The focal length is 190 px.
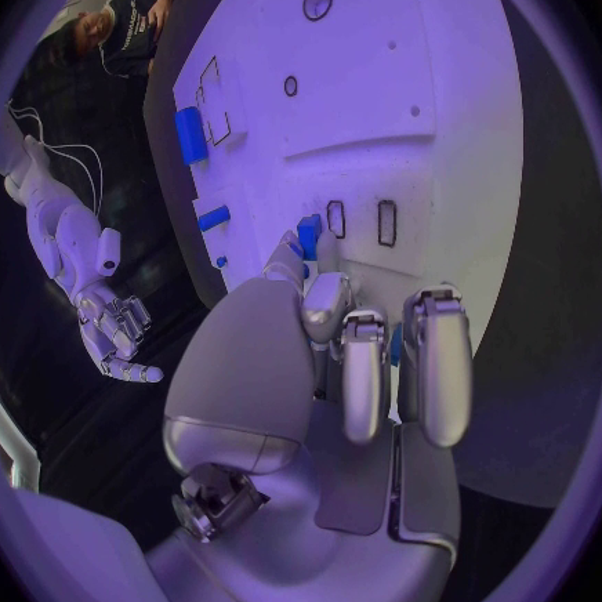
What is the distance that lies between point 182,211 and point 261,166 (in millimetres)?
309

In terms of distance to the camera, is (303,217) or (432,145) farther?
(303,217)

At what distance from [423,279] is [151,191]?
45.96 inches

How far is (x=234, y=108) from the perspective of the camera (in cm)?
12.7

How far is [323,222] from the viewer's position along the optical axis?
0.442ft

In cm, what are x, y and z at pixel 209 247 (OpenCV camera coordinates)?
(-15.3, -7.0, 28.7)

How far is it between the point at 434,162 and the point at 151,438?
84.7 cm

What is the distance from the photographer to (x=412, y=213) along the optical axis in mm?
93

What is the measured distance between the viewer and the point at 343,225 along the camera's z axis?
0.410ft

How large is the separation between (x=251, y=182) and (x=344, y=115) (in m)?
0.115

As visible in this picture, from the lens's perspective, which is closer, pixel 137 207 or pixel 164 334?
pixel 137 207

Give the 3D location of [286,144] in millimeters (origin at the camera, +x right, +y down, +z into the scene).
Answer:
(-10, -94, 121)

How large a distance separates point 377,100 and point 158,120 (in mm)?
462

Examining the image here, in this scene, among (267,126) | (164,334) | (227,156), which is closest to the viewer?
(267,126)

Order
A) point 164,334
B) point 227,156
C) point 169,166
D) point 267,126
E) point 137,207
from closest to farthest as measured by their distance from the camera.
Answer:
1. point 267,126
2. point 227,156
3. point 169,166
4. point 137,207
5. point 164,334

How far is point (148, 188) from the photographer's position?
0.722 m

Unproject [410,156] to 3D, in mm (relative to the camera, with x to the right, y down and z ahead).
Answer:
(62, -64, 83)

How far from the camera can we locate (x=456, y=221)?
0.082 metres

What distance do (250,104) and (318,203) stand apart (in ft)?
0.326

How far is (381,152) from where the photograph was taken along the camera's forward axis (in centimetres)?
9.2

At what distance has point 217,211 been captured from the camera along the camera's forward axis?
19.5cm

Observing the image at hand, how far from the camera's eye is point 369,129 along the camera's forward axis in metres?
0.084

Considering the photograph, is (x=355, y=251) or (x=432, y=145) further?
(x=355, y=251)
